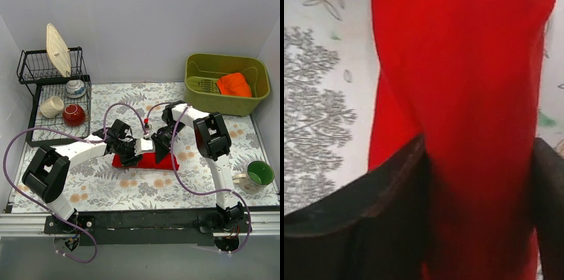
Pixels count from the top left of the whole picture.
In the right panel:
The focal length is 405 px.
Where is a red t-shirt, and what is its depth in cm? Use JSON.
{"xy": [461, 0], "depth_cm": 12.2}
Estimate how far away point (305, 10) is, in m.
0.18
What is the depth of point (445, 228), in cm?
13.0
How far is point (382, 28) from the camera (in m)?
0.13
